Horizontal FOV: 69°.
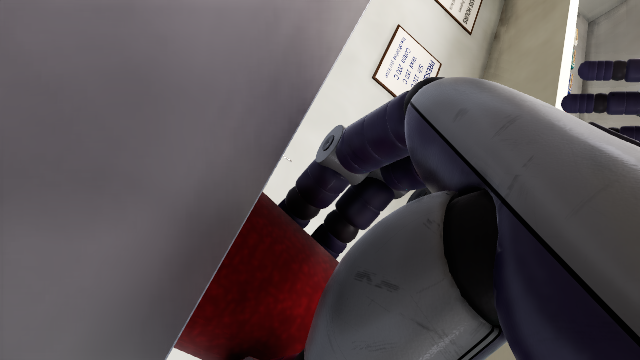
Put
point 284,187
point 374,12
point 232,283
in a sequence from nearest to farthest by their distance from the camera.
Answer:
point 232,283
point 284,187
point 374,12

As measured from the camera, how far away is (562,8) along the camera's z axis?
2.938m

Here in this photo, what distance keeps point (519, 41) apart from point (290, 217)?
339.2 centimetres

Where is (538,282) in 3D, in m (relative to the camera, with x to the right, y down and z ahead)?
(0.030, 0.014, 0.064)

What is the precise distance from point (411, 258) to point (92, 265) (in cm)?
5.7

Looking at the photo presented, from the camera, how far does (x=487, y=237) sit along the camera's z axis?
0.078 metres

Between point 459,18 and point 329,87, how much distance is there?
4.751ft

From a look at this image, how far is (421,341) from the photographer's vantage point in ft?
0.269

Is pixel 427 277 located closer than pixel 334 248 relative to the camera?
Yes

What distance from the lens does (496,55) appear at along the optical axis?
329.8 cm

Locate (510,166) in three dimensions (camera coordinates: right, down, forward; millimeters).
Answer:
(33, -2, 80)

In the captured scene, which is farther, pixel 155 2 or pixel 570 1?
pixel 570 1

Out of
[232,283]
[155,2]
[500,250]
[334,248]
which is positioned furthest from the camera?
[334,248]

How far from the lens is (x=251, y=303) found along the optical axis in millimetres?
148

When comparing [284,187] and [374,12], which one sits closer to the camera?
[284,187]

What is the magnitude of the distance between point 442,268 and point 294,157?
2.118 m

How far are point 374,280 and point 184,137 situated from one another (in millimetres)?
53

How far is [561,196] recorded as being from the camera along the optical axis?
0.068m

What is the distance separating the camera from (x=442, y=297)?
7.9cm

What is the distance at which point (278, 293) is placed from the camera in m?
0.152

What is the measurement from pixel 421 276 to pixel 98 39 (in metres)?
0.066

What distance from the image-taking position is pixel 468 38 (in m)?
3.333

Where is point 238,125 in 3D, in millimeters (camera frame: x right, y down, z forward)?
(-10, -7, 56)
